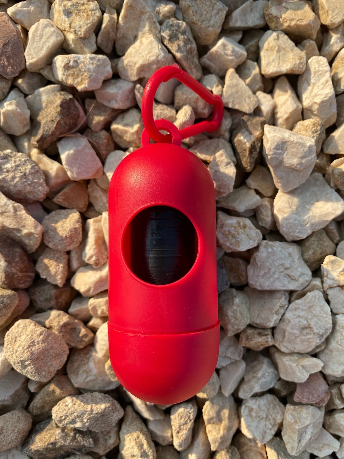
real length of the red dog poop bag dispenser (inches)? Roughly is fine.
4
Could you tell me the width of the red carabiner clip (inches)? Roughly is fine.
1
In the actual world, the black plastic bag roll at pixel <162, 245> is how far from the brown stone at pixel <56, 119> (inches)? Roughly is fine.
3
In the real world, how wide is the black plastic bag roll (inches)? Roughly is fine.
1
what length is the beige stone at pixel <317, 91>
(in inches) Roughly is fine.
1
